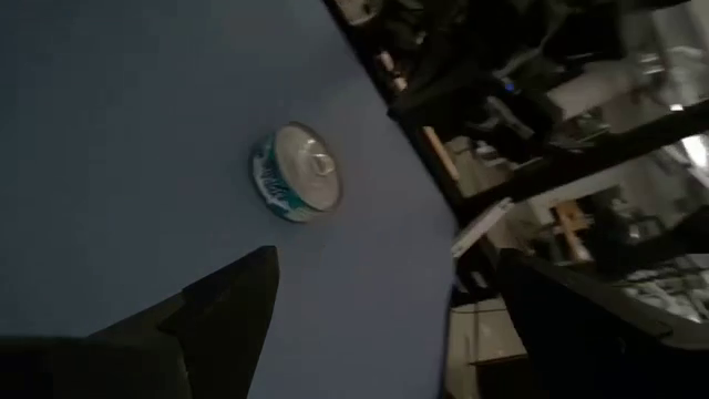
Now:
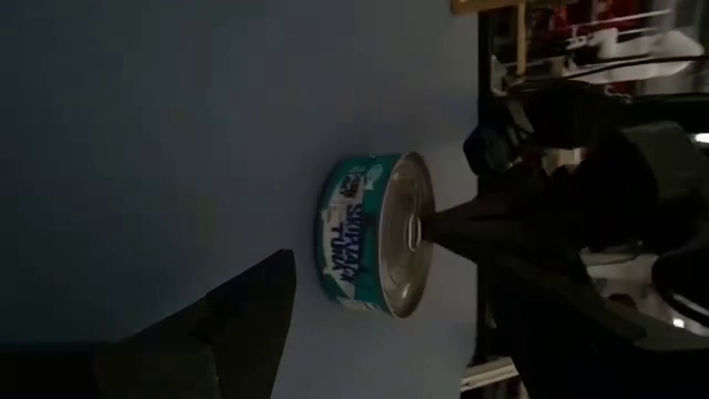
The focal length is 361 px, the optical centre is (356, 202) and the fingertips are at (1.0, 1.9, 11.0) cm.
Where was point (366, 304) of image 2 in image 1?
[299, 209]
